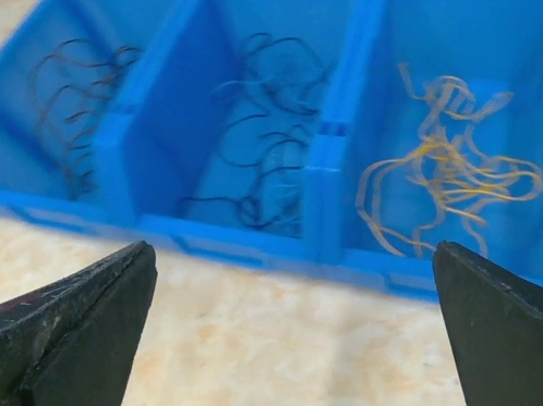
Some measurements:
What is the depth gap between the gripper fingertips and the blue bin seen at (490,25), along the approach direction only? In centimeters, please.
26.3 cm more.
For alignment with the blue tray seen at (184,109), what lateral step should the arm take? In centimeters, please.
9.7 cm to the left to line up with the blue tray seen at (184,109).
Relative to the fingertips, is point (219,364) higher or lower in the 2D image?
In the 2D image, point (219,364) appears lower than the fingertips.
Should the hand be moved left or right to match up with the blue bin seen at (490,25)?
Pretty sure it's right.
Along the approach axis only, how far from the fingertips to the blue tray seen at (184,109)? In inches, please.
Looks like 8.4 in.
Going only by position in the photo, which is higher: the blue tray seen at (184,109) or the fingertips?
The blue tray seen at (184,109) is higher in the photo.
